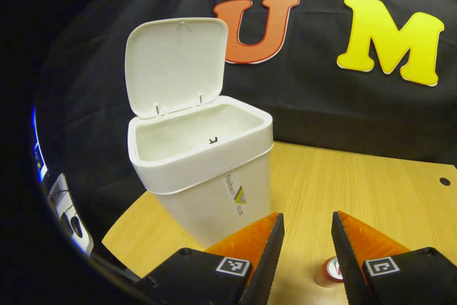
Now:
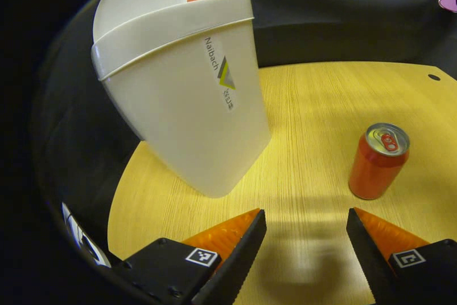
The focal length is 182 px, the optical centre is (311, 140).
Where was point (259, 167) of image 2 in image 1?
hidden
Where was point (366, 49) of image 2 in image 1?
[386, 146]
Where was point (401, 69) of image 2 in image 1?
[414, 169]
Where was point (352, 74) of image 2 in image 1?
[365, 172]
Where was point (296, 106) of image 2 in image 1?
[301, 200]
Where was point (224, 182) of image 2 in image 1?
hidden
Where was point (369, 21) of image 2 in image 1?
[397, 119]
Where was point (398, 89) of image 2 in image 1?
[401, 196]
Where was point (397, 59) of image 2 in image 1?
[415, 156]
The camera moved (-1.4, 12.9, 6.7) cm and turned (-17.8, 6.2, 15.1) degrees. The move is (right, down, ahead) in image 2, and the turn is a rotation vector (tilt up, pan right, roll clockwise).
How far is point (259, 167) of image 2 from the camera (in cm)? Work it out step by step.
Same point in image 1: hidden, so can't triangulate
Depth ≈ 29.3 cm
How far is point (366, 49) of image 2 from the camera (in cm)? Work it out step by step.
Same point in image 1: (386, 146)
Lens distortion: too large to triangulate
Depth ≈ 55.1 cm
